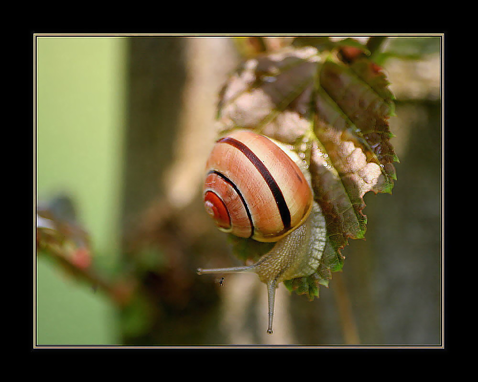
the snail shell at (x=265, y=207) camera range: 9 cm
